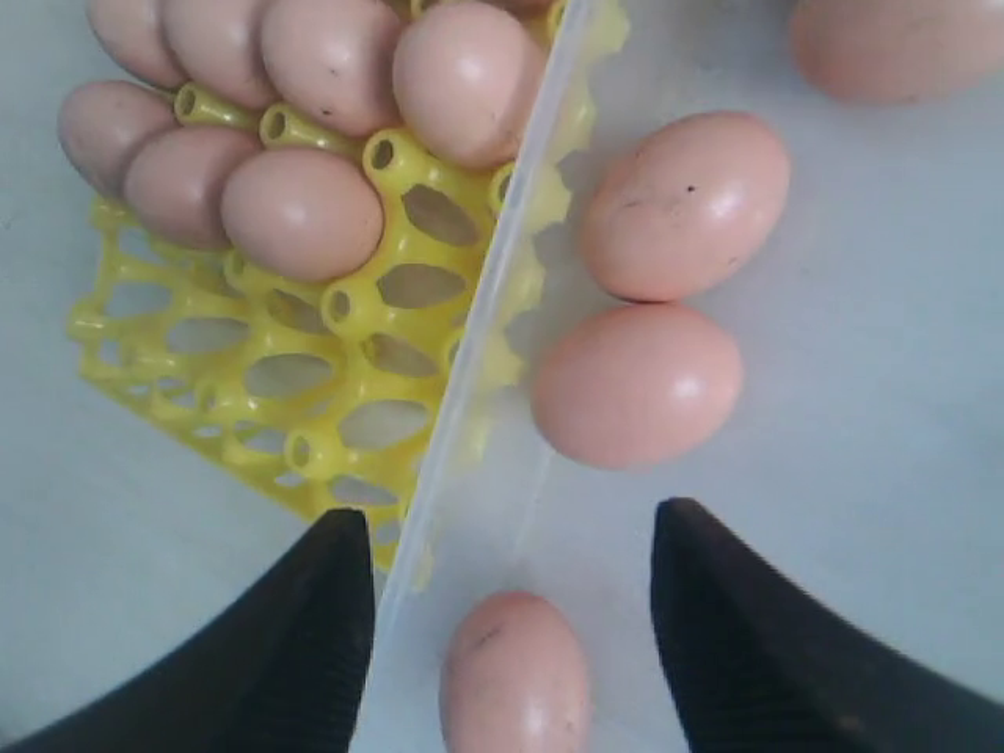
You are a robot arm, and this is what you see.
1. need width of one of the loose eggs
a: 5.5 centimeters b: 1.4 centimeters c: 2.8 centimeters
a
2. camera to the tray distance pls
a: 43.7 centimeters b: 17.8 centimeters c: 27.9 centimeters
c
